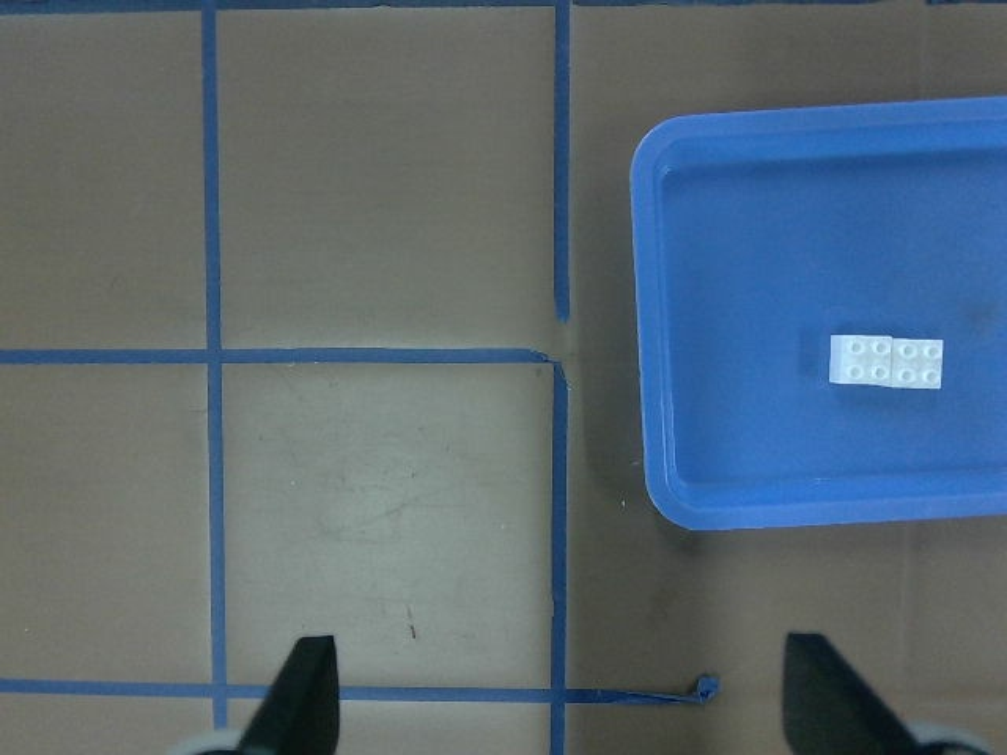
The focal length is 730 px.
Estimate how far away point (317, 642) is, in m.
0.14
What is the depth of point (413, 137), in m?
0.50
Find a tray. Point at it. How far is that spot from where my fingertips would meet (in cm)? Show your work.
Where the fingertips would meet: at (564, 642), depth: about 16.0 cm
Tray: at (754, 235), depth: about 49.2 cm
Ahead = object depth - fingertip depth = 49.2 - 16.0 = 33.2 cm
Right of the fingertips: about 15.4 cm
Down from the fingertips: about -15.6 cm
Total distance = sqrt(ahead^2 + right^2 + down^2) = sqrt(33.2^2 + 15.4^2 + (-15.6)^2) = 39.8 cm
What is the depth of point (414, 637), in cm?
51.5
